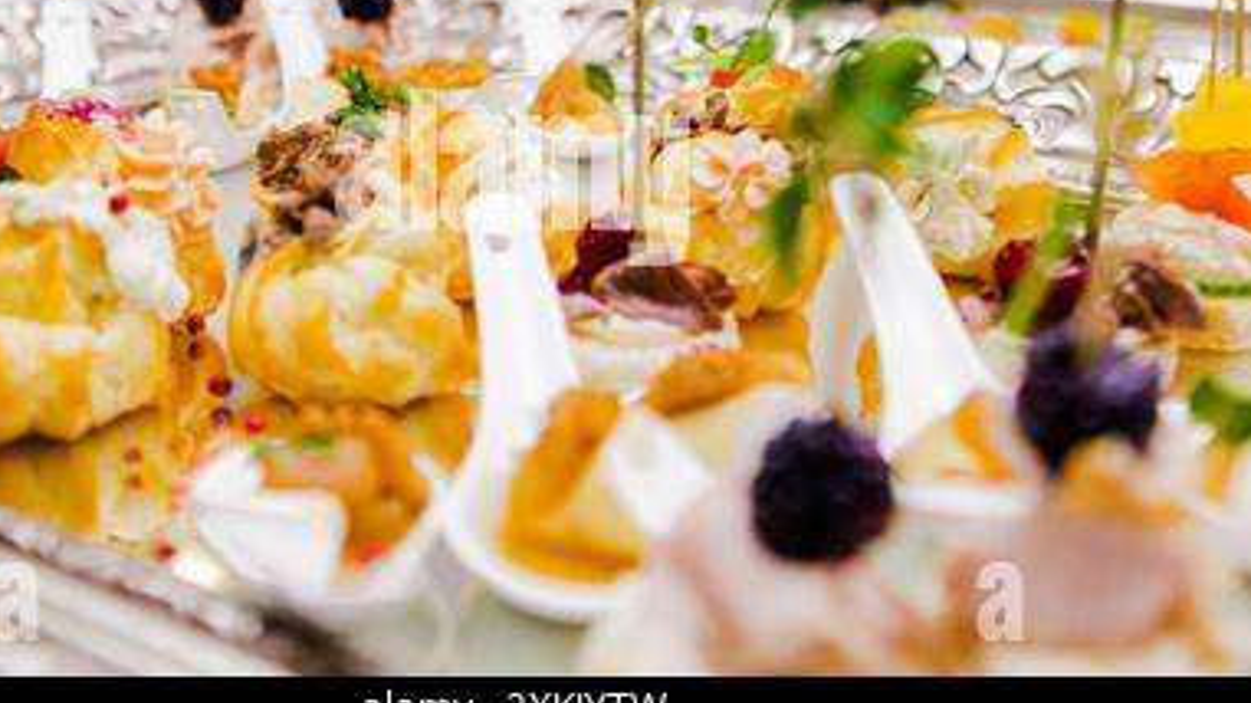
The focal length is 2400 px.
[INFO] the blackberry at <1085, 395> observed depth: 386 mm
[INFO] the white ceramic spoon at <523, 412> camera depth: 434 mm
[INFO] lens-to-spot at <615, 343> distance: 467 mm
[INFO] the spot at <1229, 238> z-depth: 517 mm
